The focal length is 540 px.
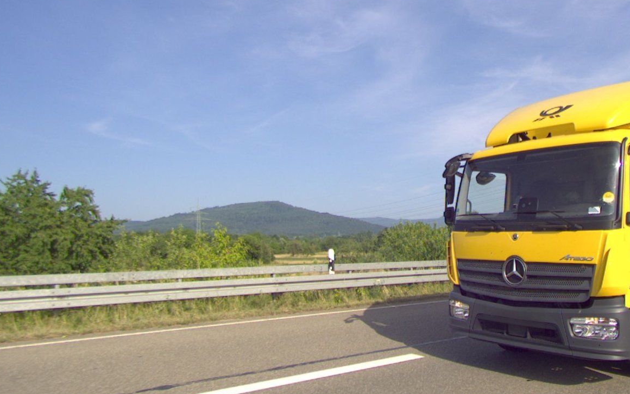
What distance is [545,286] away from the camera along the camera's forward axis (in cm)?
551

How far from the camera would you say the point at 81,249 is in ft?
125

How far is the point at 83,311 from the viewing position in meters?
9.58

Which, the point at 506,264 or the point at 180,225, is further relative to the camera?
the point at 180,225

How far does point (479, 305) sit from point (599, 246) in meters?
1.83

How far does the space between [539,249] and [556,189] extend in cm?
167

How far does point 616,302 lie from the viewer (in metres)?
4.83

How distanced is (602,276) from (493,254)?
54.5 inches

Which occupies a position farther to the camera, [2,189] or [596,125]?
[2,189]

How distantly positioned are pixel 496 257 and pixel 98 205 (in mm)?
44883

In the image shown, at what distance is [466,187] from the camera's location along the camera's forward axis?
23.3 ft

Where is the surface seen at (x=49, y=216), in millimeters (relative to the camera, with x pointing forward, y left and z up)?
(39504, 17888, -1352)

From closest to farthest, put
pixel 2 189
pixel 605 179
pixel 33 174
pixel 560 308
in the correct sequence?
1. pixel 560 308
2. pixel 605 179
3. pixel 33 174
4. pixel 2 189

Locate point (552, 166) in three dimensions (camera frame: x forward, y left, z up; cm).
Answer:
(717, -329, 42)

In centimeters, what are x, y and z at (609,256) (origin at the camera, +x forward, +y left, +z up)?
(493, -288, -55)

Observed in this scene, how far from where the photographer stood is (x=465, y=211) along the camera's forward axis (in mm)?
7078

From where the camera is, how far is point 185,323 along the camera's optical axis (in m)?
9.53

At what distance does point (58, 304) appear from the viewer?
29.9 feet

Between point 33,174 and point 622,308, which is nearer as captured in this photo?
point 622,308

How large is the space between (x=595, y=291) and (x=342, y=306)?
6842 mm

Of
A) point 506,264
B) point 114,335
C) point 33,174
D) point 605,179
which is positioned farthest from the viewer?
point 33,174

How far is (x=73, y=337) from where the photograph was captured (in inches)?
331

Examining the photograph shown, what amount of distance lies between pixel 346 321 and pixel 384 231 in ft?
79.7
